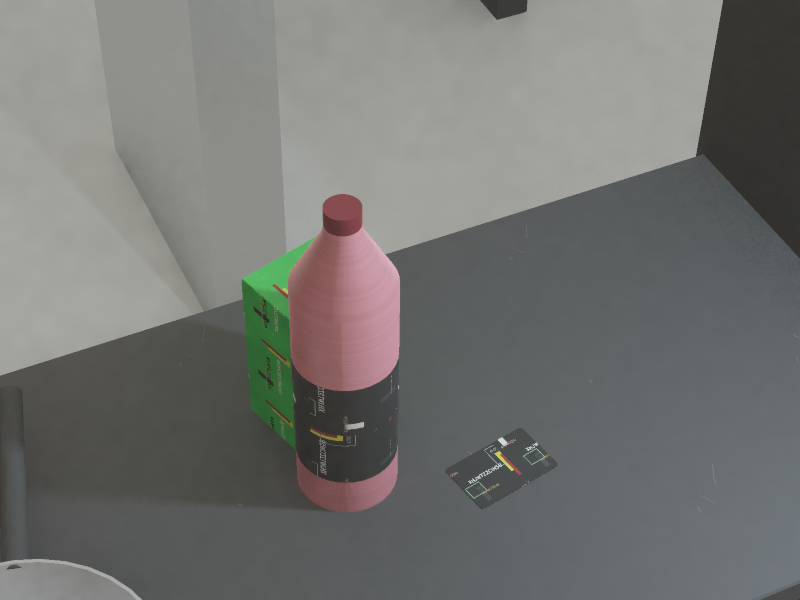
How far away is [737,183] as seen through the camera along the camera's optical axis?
5.730 ft

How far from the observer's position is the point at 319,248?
1277 mm

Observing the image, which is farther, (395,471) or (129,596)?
(395,471)

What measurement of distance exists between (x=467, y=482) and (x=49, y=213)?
1821 mm

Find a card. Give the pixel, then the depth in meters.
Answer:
(501,468), 1.483 meters

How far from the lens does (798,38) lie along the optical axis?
1.568m

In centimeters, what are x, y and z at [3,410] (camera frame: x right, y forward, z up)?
(-33.7, 143.3, -9.4)

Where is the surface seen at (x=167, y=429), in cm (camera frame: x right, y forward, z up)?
(-20.8, 151.2, -11.6)

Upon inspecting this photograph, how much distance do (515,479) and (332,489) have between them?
16.5 centimetres

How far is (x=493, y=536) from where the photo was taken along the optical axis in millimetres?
1431

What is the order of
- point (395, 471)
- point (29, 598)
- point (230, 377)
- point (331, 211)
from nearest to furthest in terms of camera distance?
1. point (331, 211)
2. point (29, 598)
3. point (395, 471)
4. point (230, 377)

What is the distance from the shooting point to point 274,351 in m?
1.431

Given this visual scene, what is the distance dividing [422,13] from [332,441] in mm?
2315

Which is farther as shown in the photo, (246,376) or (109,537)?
(246,376)

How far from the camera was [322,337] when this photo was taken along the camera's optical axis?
4.264 feet

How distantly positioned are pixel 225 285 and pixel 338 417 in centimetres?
147.0

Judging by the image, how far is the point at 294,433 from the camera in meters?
1.481

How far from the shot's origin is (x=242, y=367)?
1567mm
